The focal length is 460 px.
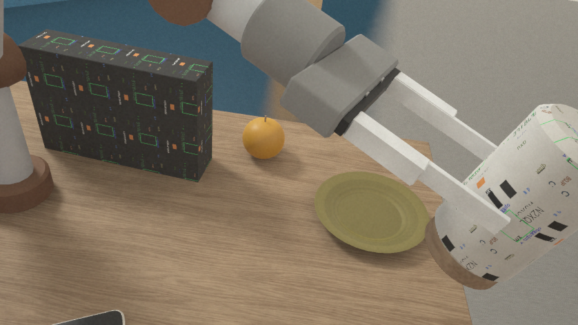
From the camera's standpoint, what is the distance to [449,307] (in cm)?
51.9

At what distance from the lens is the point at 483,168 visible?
323 millimetres

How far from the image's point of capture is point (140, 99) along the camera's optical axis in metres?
0.574

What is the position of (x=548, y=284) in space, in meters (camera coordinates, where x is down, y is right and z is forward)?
(0.434, 0.922, 1.623)

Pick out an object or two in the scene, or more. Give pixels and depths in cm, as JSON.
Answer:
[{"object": "plate", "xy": [371, 212], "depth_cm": 62.4}, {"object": "box", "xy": [121, 103], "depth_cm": 58.4}, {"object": "jar", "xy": [522, 193], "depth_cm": 29.0}]

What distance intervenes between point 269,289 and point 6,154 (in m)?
0.339

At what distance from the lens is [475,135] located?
1.188 feet

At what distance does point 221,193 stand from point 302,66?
33.4 centimetres

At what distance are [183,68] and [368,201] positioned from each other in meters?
0.306

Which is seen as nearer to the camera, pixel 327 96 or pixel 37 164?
pixel 327 96

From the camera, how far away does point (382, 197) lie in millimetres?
651

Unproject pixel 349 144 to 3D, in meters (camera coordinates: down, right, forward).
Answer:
(-0.030, 0.100, 0.754)

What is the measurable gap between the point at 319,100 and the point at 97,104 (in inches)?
15.72

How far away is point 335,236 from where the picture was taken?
565mm

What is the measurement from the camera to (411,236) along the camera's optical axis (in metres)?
0.584

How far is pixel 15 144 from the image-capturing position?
20.74 inches

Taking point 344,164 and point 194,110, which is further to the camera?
point 344,164

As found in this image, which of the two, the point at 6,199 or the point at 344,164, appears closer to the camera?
the point at 6,199
